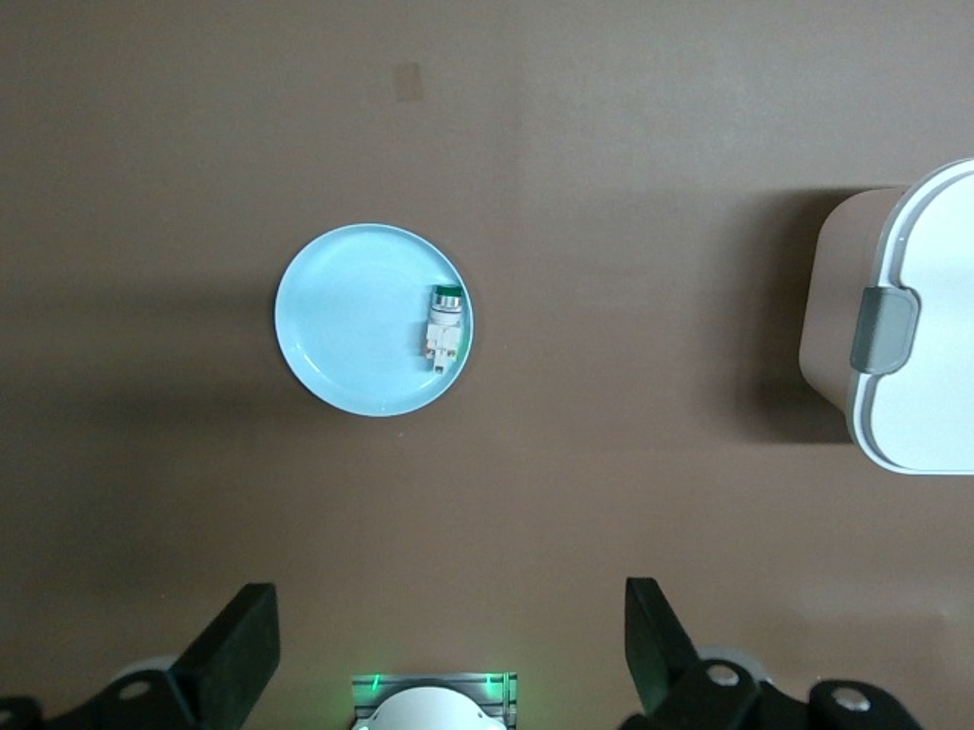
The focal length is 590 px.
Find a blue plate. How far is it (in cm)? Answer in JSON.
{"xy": [356, 289], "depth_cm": 55.7}
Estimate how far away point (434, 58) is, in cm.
50.3
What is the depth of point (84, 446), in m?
0.601
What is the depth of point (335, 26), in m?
0.493
